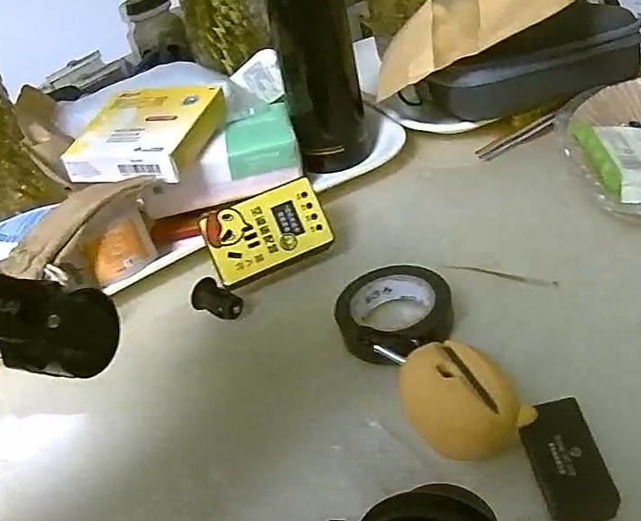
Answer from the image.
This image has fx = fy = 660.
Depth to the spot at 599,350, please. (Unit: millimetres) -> 358 mm.
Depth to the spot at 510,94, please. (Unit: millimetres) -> 547 mm.
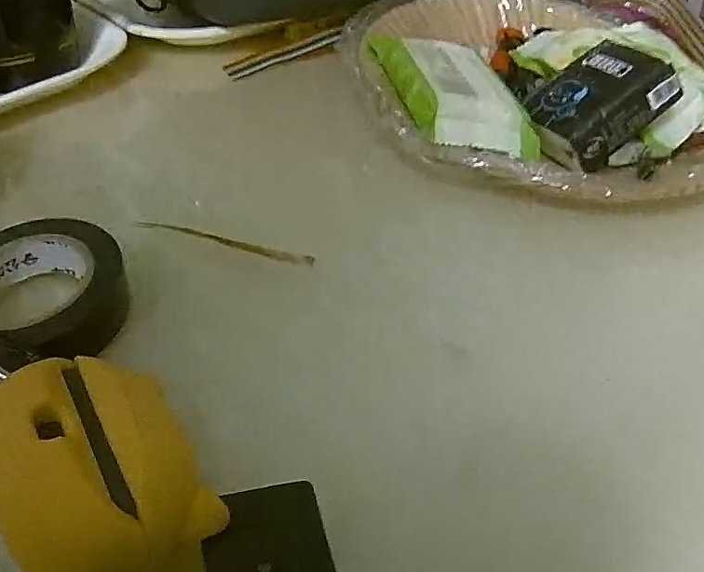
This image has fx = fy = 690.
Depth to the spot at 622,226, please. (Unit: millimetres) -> 307 mm.
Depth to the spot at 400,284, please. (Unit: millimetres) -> 264 mm.
